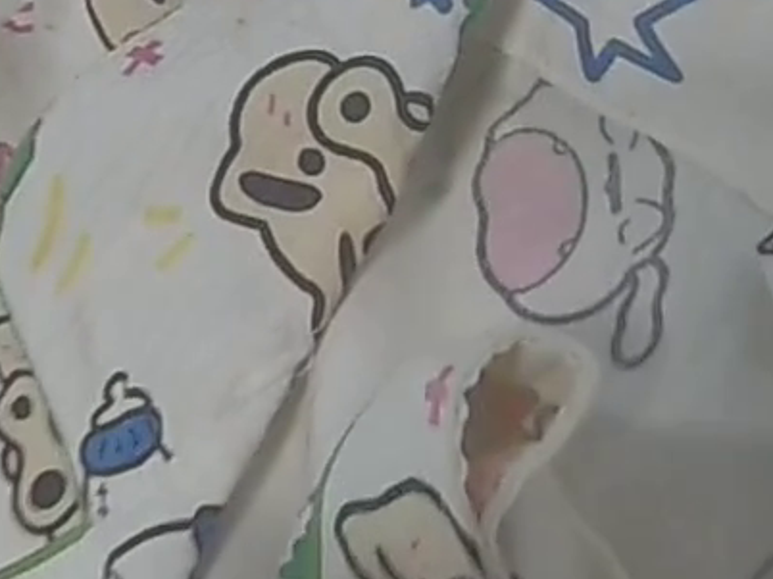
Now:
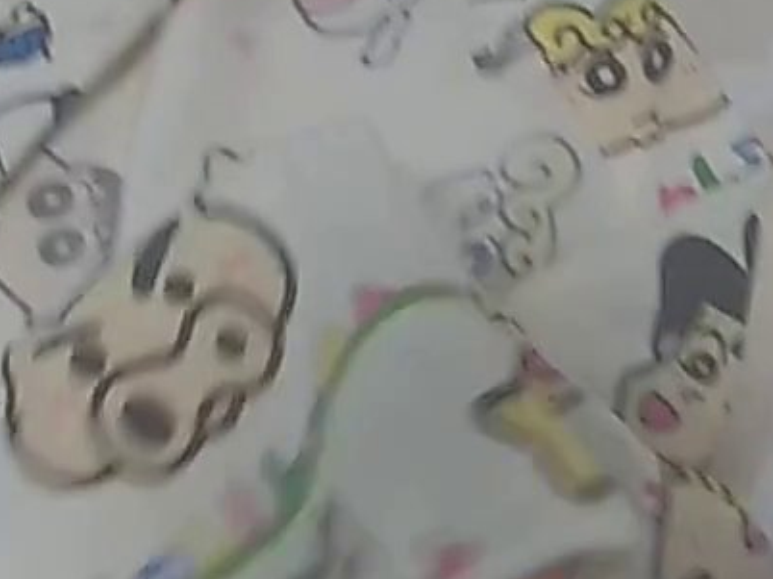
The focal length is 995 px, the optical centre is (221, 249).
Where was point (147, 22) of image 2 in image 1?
[286, 379]
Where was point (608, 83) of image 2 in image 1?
out of view
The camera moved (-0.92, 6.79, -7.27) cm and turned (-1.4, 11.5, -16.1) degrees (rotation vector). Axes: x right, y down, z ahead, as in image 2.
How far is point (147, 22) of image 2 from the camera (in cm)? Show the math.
Match in image 1: (286, 379)
Lens distortion: small
Corrected for the turn = (286, 379) rotated by (1.4, -11.5, 16.1) degrees = (52, 341)
Parallax in y = 341 - 22 = 319 px
Pixels from centre = 341 - 249 = 92 px
Depth = (focal length × move down - pixels from centre × move ahead) / parallax = (995 × 6.79 - 92 × (-7.27)) / 319 = (6756.05 - (-668.84)) / 319 = 7424.89 / 319 = 23.3 cm
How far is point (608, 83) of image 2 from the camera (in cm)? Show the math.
Match in image 1: out of view, so can't triangulate
Depth ≈ 19.8 cm
